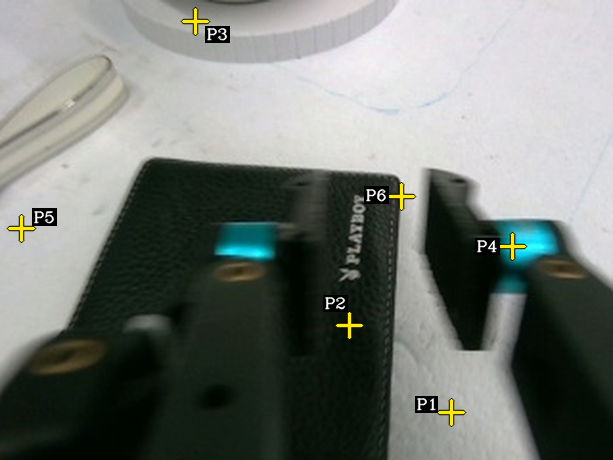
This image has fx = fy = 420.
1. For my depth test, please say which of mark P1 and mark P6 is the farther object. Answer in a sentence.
Mark P6 lies farther out.
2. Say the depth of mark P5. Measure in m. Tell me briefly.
About 0.168 m from the camera.
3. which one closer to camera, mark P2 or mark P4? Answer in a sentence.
Mark P4 is nearer the lens.
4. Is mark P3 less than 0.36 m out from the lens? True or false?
true
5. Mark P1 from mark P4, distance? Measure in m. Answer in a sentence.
My estimate is 0.068 m.
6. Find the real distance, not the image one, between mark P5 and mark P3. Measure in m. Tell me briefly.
approx 0.125 m
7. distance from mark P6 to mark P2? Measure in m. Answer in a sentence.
It's about 0.063 m.
